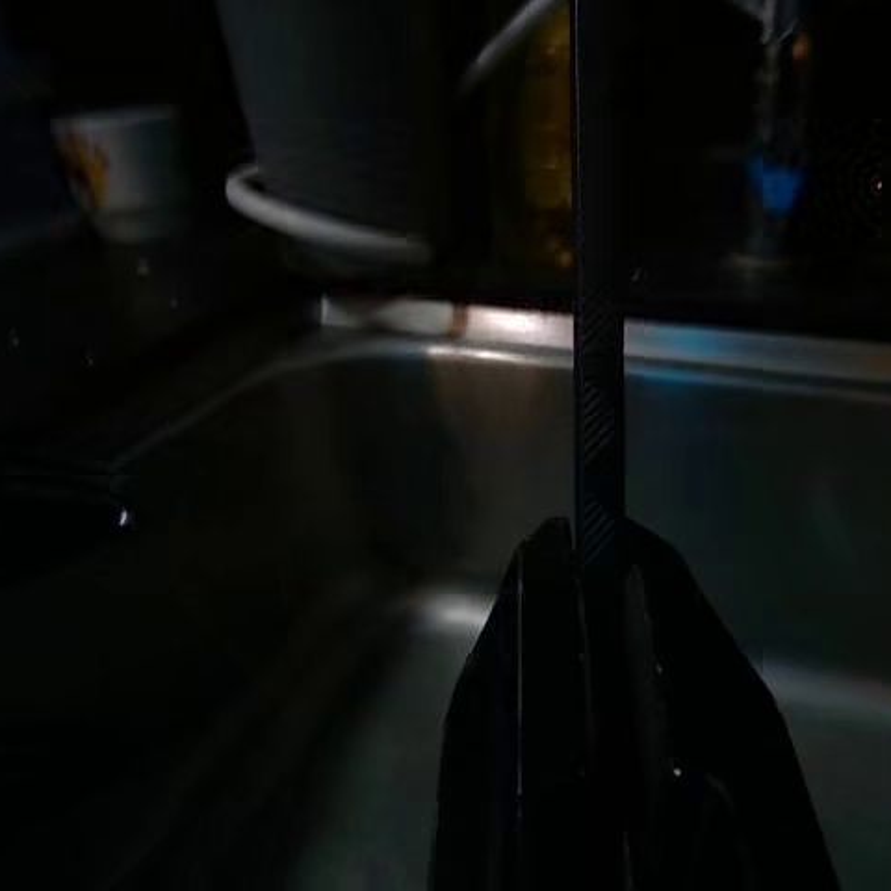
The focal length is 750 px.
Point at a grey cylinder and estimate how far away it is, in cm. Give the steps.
Position in the image: (336, 75)
Endpoints: (247, 119), (442, 119)
Size in the image = 442 - 247 = 195 px
Physical size ~ 10.6 cm
Depth = focal length * physical size / size in the image = 750 * 10.6 / 195 = 40.8 cm
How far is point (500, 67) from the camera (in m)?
0.402
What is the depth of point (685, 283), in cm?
39.6
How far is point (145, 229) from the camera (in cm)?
51.2
